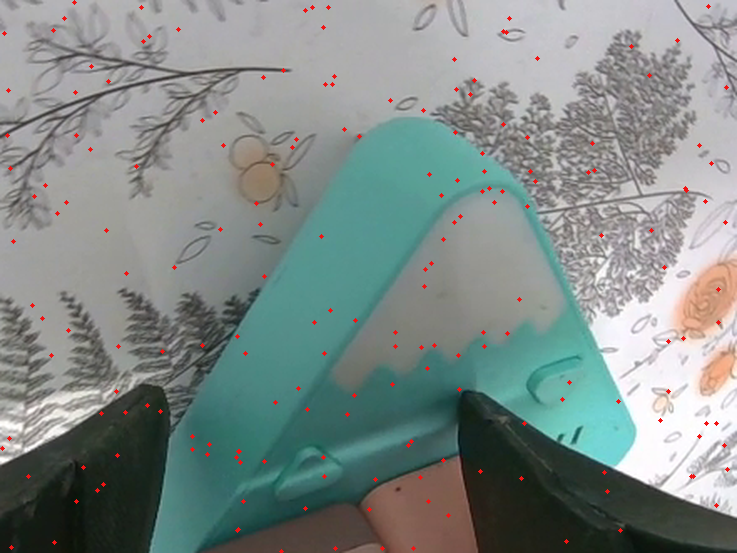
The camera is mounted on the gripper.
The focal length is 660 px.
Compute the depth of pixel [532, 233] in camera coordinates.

approx. 129 mm

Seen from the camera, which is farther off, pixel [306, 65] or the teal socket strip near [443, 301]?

pixel [306, 65]

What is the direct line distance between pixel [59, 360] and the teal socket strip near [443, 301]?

approx. 88 mm

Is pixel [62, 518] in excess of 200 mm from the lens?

no

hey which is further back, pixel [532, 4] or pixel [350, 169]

pixel [532, 4]

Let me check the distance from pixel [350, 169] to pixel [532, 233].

approx. 37 mm

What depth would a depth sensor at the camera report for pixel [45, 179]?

approx. 130 mm

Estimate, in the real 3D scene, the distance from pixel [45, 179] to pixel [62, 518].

approx. 75 mm

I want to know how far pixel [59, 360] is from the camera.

approx. 144 mm

